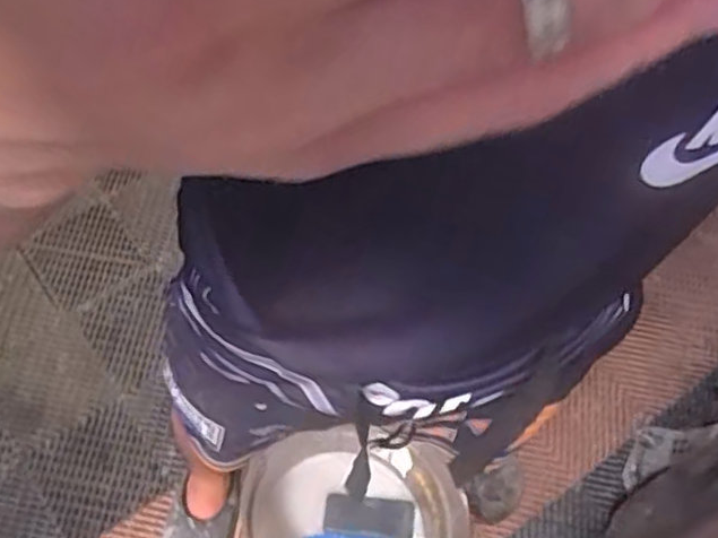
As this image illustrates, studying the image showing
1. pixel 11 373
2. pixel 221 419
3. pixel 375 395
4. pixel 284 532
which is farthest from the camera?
pixel 11 373

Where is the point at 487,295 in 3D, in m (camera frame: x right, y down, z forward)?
(0.068, 0.014, 0.402)

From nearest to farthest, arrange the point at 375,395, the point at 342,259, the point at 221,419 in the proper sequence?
the point at 342,259 < the point at 375,395 < the point at 221,419

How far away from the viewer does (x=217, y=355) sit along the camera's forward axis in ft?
1.892

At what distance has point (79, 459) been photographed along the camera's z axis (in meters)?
1.287

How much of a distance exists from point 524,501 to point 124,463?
28.26 inches

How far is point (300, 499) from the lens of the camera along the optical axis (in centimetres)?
121.3

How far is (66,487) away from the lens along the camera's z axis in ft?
4.125

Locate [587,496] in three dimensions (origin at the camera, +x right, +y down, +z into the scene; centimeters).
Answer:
(40.7, 41.1, 136.6)

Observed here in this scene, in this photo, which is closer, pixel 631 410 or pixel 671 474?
pixel 671 474

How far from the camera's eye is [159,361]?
139.0cm

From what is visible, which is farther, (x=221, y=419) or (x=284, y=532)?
(x=284, y=532)

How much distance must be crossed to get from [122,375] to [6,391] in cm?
21.3

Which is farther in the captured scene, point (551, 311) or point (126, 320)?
point (126, 320)

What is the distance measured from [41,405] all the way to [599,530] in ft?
3.383

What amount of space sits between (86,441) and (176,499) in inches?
8.08

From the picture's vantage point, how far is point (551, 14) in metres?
0.095

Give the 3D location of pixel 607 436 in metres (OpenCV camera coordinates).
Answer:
(0.457, 0.312, 1.413)

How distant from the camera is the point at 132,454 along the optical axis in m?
1.305

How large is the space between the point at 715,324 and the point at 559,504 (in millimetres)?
485

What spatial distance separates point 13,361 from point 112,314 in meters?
0.202

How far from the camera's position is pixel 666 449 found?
4.568 ft

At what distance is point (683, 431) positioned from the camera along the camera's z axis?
1.404 metres
